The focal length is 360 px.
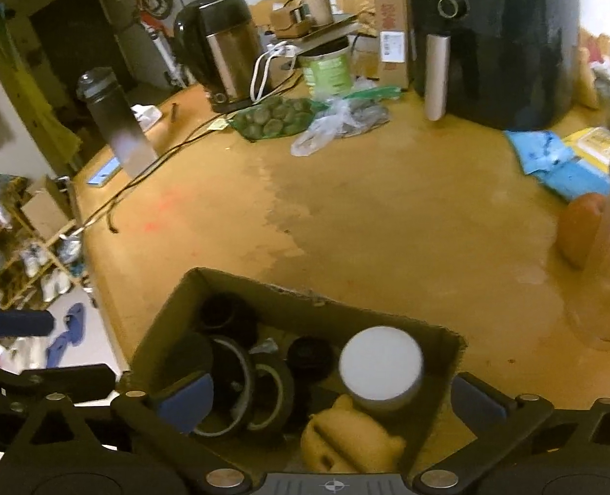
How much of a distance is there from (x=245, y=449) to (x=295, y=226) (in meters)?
0.26

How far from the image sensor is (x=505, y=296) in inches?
11.71

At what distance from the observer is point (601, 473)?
0.04 meters

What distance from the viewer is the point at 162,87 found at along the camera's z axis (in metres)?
3.56

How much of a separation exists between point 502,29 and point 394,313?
399 millimetres

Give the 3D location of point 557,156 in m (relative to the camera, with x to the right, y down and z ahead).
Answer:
(0.318, -0.126, 0.376)

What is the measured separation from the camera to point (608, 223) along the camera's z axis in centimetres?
18.4

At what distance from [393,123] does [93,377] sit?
0.54 meters

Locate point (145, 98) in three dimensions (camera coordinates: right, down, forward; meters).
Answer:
(-1.766, -1.667, 3.518)

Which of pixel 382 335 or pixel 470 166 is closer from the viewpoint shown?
pixel 382 335

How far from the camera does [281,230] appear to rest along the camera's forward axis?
0.43 m

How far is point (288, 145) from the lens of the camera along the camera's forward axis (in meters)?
0.57

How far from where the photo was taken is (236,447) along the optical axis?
0.851 feet

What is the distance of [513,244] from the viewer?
1.098 ft

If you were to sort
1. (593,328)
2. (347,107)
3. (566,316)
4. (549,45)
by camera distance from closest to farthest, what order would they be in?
(593,328)
(566,316)
(549,45)
(347,107)

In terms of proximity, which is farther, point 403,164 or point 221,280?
point 403,164

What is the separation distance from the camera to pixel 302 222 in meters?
0.43

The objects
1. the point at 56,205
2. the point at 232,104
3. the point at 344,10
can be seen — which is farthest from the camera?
the point at 56,205

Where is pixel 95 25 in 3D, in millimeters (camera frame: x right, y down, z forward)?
(-2668, -2851, 3391)

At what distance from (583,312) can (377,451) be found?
0.21 metres

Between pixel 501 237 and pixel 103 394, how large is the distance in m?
0.37

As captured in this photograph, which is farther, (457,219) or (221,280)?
(457,219)

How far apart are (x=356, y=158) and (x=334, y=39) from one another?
267mm
